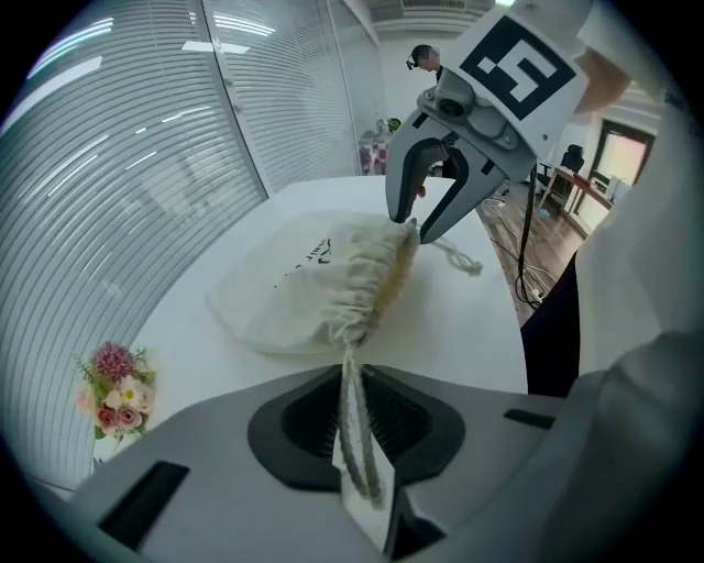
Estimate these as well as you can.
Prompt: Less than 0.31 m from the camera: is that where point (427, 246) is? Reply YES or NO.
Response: YES

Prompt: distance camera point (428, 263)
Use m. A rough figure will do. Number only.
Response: 0.20

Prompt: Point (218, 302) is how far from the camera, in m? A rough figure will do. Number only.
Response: 0.21

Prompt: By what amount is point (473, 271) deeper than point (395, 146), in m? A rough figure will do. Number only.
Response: 0.06

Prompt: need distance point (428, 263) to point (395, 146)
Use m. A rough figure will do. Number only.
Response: 0.14

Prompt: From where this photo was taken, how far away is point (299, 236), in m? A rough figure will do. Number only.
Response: 0.28

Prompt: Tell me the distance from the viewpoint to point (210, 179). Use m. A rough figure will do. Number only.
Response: 0.33

